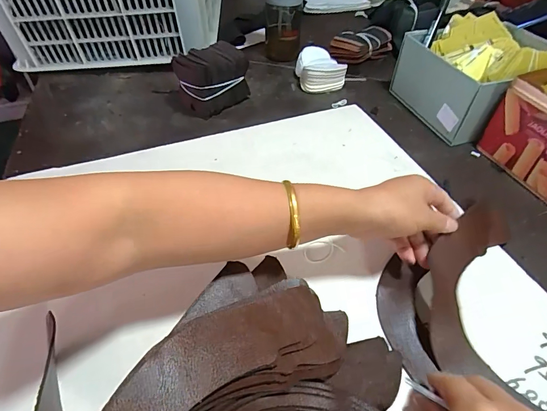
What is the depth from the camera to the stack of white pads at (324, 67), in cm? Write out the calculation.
Opposite edges: (295, 69), (347, 69)
Physical size across the line of sight ≈ 10.5 cm
Size in the image = 347 - 295 = 52 px
Focal length ≈ 350 px
Depth = focal length · physical size / size in the image = 350 · 10.5 / 52 = 70.7 cm
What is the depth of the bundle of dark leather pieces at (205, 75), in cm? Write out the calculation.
Opposite edges: (179, 87), (248, 66)
Physical size across the line of sight ≈ 12.8 cm
Size in the image = √((248 - 179)² + (87 - 66)²) = 72 px
Depth = focal length · physical size / size in the image = 350 · 12.8 / 72 = 62.2 cm
